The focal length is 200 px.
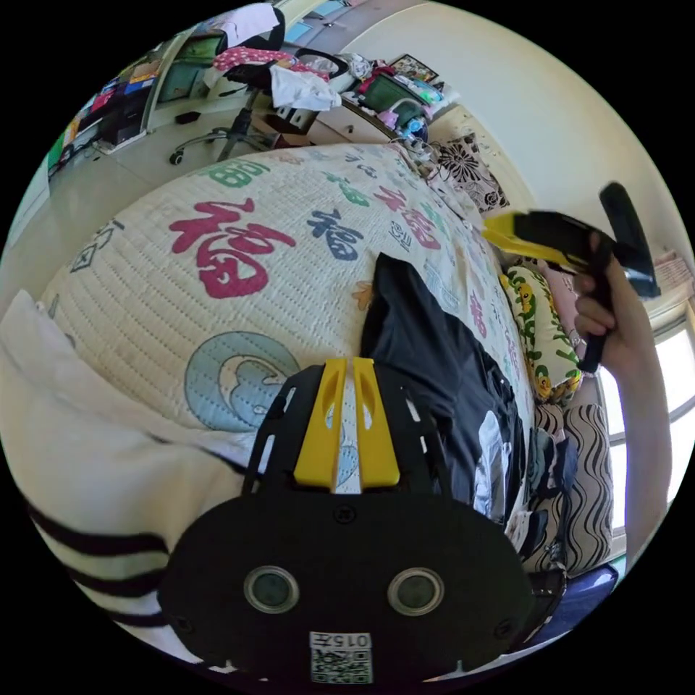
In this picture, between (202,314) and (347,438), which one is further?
(347,438)

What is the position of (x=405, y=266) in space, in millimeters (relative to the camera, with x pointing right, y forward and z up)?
(91, 304, 142)

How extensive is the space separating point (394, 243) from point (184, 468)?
457 mm

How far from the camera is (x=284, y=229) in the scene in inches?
8.92

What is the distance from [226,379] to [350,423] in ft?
0.422

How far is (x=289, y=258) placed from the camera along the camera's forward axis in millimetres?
220

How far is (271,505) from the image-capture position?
0.152 ft

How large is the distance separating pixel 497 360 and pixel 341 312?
0.607 meters

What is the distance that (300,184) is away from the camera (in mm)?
268

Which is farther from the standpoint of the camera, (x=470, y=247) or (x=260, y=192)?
(x=470, y=247)

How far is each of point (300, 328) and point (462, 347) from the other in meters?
0.333

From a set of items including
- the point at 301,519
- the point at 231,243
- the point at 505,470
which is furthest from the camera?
the point at 505,470

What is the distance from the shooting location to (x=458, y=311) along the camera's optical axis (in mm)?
454

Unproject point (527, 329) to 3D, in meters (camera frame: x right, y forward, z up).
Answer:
(1.282, 1.124, 0.183)

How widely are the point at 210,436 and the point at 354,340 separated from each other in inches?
7.11

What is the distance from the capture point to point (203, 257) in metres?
0.159

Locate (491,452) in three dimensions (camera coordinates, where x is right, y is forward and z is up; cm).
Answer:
(34.6, 39.1, -24.0)

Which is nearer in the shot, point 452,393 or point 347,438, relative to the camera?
point 347,438

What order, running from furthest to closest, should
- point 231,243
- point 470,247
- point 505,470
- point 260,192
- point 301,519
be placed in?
point 470,247
point 505,470
point 260,192
point 231,243
point 301,519

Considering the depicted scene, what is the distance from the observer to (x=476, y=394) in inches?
14.79

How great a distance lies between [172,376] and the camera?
0.128m

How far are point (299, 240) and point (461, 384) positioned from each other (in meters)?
0.358

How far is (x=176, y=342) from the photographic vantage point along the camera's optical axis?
0.441 feet
